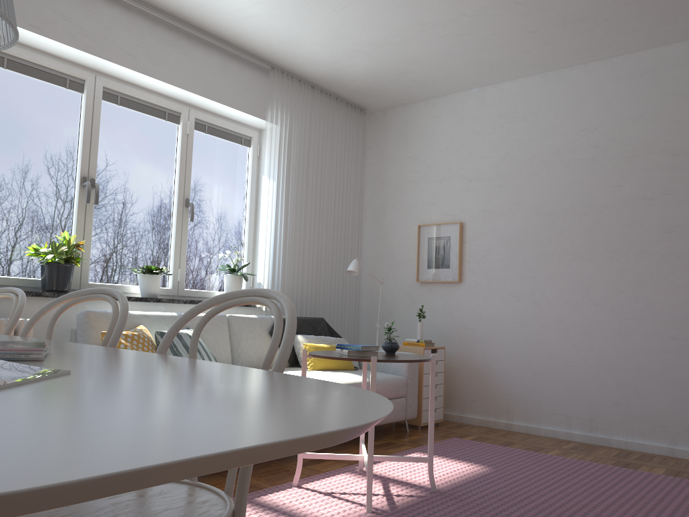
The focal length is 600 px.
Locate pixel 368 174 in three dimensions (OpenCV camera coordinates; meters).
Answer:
(0.24, -0.94, 5.94)

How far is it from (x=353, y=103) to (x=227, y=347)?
285 cm

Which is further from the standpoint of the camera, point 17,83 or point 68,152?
point 68,152

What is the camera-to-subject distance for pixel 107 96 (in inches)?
162

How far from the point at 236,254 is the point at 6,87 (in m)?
1.92

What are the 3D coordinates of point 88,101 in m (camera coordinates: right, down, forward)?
(-1.71, -1.12, 3.98)

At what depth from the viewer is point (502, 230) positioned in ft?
16.4

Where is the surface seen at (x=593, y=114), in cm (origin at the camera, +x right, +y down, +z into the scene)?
(192, -119, 460)

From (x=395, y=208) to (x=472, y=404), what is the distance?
194 cm

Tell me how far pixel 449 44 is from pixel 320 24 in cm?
98

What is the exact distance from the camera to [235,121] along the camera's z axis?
4.98 m

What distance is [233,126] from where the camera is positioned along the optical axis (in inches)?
195

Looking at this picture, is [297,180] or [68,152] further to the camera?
[297,180]

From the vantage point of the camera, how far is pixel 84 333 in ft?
11.1

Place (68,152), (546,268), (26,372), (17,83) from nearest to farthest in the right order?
(26,372)
(17,83)
(68,152)
(546,268)

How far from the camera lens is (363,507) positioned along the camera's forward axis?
2.67 m

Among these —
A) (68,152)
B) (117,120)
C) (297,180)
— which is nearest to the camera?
(68,152)

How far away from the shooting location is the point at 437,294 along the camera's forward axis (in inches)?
210

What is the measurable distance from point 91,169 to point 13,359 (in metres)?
3.32

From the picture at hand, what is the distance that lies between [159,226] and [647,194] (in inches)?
141

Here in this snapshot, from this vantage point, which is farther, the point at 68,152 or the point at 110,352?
the point at 68,152

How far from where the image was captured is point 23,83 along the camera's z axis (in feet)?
12.1

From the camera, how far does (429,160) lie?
550 centimetres
